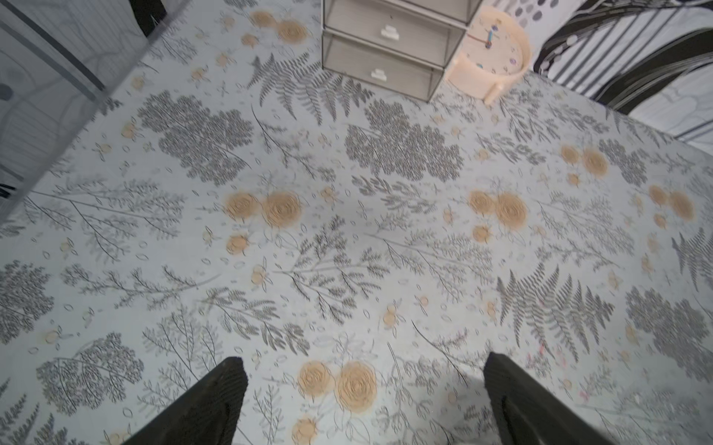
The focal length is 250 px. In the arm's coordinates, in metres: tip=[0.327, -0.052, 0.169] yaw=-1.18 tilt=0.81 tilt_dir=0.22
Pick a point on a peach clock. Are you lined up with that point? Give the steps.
Peach clock: pixel (493, 49)
Where the gripper would land if lowered vertically: (333, 334)
Offset right in the image ~ 0.212 m
Offset up in the image ~ 0.347 m
Image right, in the arm's axes = (cos(yaw), sin(yaw)) = (cos(-1.18), sin(-1.18)) = (0.381, -0.925)
Image up, in the arm's axes = (-sin(yaw), cos(yaw)) = (0.925, 0.381)
Move = offset right * image right + offset up * image up = 0.212 * (0.381, -0.925) + 0.347 * (0.925, 0.381) = (0.402, -0.064) m
Goal = tip + move = (0.327, -0.052) + (0.402, -0.064) = (0.729, -0.116) m
Length of the move = sqrt(0.402**2 + (-0.064)**2) = 0.407 m
Lined up (within 0.02 m)? 0.407 >= 0.02, so no
